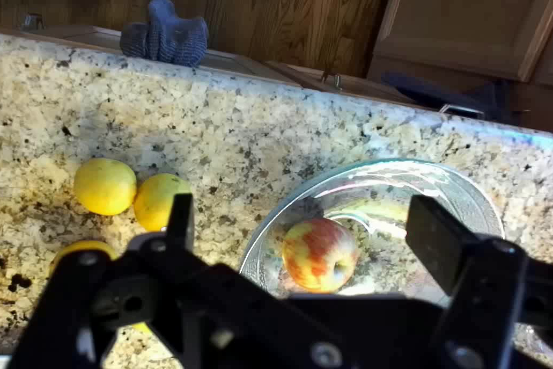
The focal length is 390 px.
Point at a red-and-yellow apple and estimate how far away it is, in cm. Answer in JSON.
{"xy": [319, 255], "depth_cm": 40.8}
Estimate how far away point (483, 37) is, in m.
1.24
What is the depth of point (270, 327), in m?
0.08
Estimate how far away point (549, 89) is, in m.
1.02
